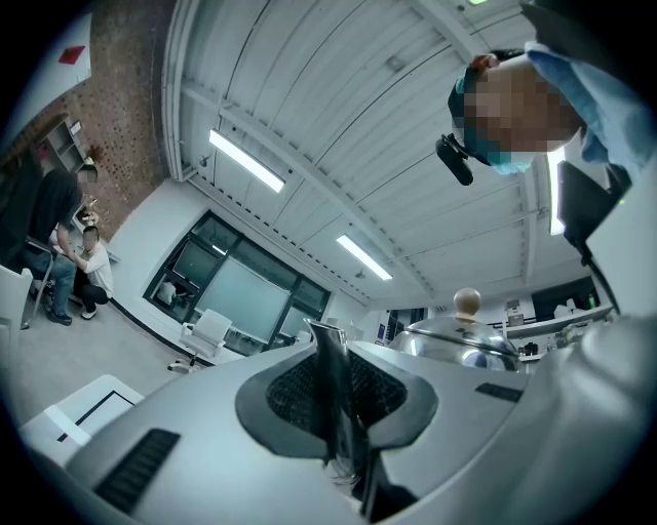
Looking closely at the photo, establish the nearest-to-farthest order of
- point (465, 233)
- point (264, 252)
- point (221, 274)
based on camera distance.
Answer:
point (465, 233) → point (221, 274) → point (264, 252)

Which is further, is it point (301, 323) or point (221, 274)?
point (301, 323)

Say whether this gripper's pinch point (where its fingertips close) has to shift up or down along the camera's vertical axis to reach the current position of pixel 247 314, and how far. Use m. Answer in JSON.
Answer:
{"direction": "down", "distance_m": 0.944}

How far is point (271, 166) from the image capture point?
1903 millimetres

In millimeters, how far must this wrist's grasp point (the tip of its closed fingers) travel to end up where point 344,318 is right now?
4079

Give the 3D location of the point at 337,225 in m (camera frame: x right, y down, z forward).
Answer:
(0.098, -0.665, 2.495)

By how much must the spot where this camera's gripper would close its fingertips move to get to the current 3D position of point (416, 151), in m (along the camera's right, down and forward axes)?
(0.827, -1.182, 1.105)

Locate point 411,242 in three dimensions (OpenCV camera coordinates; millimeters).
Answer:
(1227, -356, 2226)

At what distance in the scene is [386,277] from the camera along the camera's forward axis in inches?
100.89

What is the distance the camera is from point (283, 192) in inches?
88.66

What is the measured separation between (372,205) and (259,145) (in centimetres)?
172.2

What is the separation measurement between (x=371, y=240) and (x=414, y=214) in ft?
2.738

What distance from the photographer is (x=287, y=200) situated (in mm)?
2375

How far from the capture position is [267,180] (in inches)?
65.53

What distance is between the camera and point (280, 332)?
3.170 meters

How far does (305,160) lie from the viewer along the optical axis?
5.371ft

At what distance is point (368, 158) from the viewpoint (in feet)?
4.798

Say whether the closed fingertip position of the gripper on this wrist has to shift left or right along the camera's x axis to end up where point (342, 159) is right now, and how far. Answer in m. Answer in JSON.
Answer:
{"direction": "right", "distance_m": 0.118}

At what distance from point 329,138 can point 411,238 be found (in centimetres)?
172.6

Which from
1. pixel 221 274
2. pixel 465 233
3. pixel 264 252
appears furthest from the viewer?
pixel 264 252

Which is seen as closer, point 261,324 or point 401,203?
point 401,203

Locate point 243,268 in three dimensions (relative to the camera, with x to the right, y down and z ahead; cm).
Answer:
(-186.1, 5.5, 306.0)

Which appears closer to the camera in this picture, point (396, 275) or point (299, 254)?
point (396, 275)

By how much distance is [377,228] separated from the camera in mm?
2185

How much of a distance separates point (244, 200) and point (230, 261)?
4.239 ft

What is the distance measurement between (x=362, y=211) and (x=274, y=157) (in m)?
1.418

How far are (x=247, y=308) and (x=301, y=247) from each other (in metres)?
1.734
